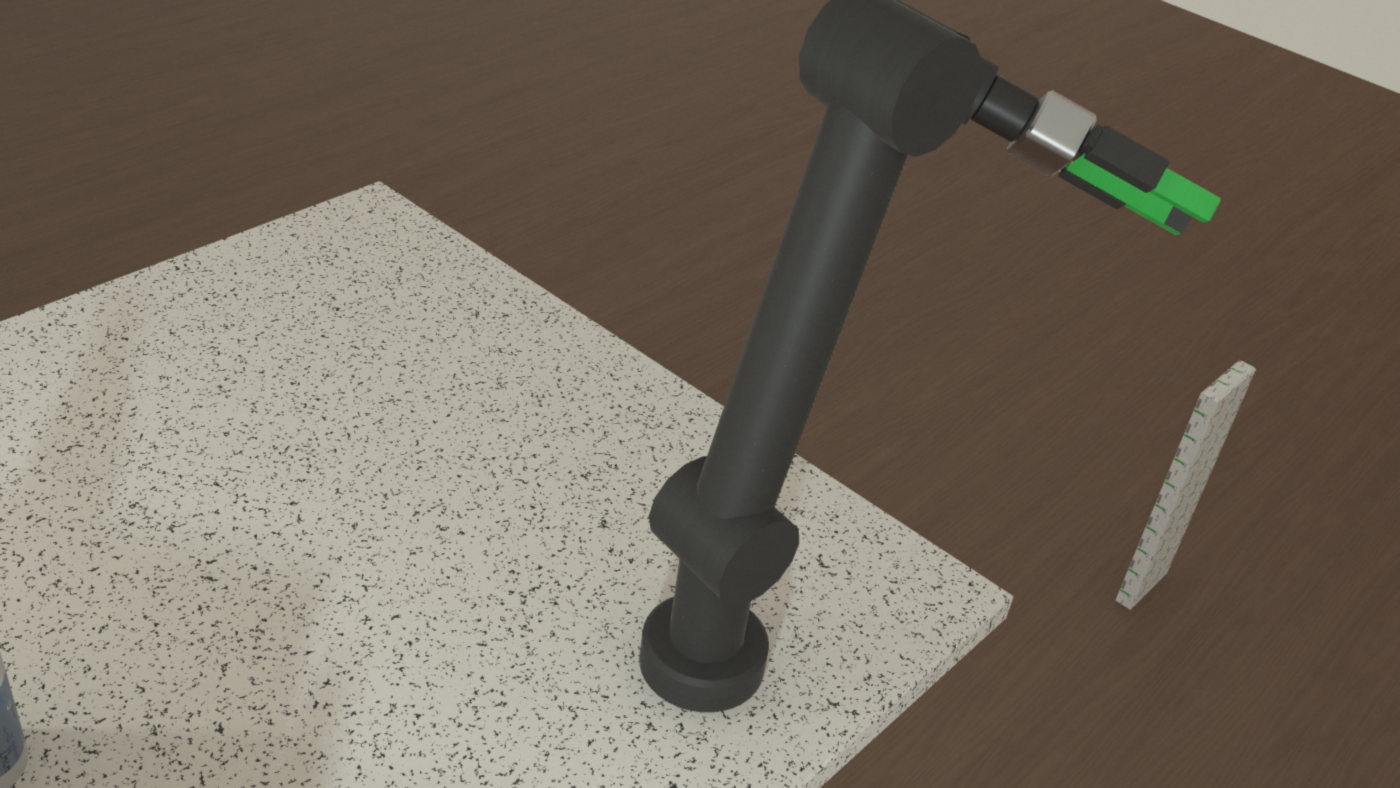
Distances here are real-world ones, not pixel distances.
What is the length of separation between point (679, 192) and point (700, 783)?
2.586 meters

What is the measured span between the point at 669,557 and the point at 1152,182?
1.637ft

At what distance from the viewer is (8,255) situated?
296.9 centimetres

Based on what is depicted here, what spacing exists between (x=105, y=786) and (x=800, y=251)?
1.895ft

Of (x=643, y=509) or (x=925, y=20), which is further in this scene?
(x=643, y=509)

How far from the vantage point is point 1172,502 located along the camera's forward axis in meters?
2.353

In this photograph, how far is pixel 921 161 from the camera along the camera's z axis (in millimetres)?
3739

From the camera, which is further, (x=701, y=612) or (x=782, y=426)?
(x=701, y=612)

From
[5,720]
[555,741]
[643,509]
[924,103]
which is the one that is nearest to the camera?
[924,103]

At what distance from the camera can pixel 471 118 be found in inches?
143.85

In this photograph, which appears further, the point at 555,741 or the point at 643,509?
the point at 643,509

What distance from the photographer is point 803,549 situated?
3.947 ft

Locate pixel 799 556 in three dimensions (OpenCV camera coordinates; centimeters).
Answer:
(8.3, 13.6, 119.6)

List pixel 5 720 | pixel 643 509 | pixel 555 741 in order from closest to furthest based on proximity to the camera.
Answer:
pixel 5 720 → pixel 555 741 → pixel 643 509

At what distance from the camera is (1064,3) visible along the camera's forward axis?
4.722 meters

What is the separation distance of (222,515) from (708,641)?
1.378 ft

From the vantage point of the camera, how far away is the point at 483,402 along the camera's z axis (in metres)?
1.309

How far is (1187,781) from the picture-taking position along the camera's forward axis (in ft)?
7.295

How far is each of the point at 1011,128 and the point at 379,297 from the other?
0.632 meters

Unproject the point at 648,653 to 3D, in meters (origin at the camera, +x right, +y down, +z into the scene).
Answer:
(-0.038, 0.190, 1.052)

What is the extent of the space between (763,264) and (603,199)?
1.430ft

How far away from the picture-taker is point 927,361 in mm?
3033

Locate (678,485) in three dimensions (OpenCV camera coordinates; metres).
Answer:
(-0.015, 0.063, 0.990)
